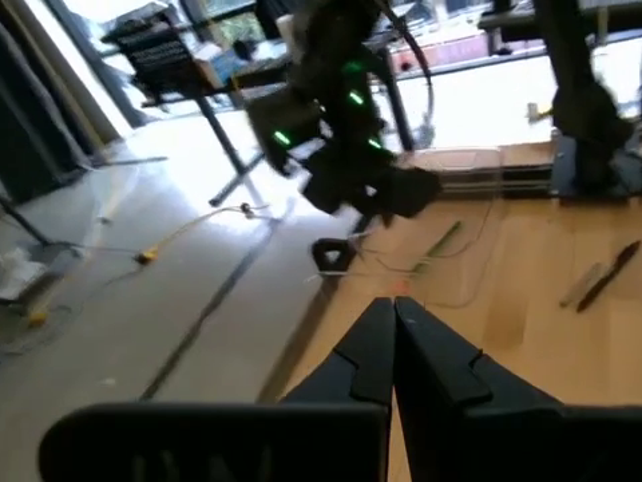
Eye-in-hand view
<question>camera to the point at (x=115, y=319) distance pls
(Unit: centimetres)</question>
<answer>approx. 253.5 centimetres</answer>
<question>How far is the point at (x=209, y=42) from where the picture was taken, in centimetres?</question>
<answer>approx. 236.5 centimetres</answer>
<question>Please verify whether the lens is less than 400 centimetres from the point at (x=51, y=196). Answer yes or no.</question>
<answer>no</answer>
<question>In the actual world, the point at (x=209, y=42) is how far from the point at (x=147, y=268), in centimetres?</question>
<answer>approx. 142.0 centimetres</answer>
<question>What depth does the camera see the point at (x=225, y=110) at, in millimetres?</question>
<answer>approx. 4288 millimetres</answer>
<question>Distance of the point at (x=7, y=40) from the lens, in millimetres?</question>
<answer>approx. 4329 millimetres</answer>
